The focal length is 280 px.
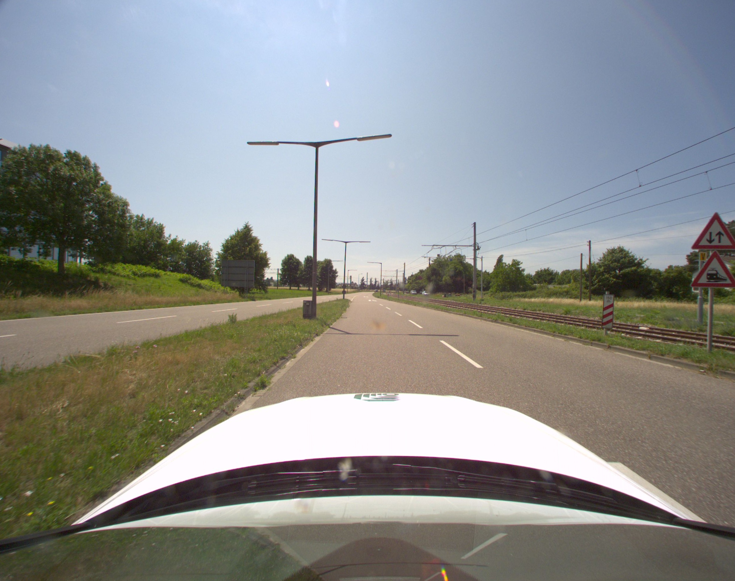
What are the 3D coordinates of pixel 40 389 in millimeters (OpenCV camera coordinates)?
(-3890, 1163, 3219)

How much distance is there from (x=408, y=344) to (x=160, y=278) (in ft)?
126

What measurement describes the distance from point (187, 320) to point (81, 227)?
66.8 ft

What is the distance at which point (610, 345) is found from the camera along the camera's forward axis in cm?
699

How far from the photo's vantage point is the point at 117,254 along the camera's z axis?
76.1 feet

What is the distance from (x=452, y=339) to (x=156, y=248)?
198 feet

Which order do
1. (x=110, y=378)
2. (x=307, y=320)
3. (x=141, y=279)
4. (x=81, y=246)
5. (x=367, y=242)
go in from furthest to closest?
(x=367, y=242) > (x=141, y=279) > (x=81, y=246) > (x=307, y=320) > (x=110, y=378)

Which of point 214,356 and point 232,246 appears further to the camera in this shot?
point 232,246

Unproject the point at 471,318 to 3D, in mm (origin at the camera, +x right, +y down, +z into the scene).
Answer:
(5502, 1608, 15339)

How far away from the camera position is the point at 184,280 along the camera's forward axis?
3772cm

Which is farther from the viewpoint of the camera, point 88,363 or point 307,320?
point 307,320

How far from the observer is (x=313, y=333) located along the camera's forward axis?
8.84 m

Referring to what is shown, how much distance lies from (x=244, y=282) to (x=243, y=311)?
47.3ft

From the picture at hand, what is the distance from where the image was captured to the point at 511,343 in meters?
7.86

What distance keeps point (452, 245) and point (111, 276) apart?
37390 millimetres

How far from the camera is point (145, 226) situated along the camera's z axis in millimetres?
51532

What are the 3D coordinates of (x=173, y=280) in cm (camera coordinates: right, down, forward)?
(-2636, -115, 3650)

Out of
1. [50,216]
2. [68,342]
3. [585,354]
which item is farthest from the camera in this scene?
[50,216]

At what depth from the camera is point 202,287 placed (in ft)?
129

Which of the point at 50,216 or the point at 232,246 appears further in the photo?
the point at 232,246

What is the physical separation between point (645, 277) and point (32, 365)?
228ft

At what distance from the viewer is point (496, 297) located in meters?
52.4

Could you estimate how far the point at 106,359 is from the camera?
4516 mm
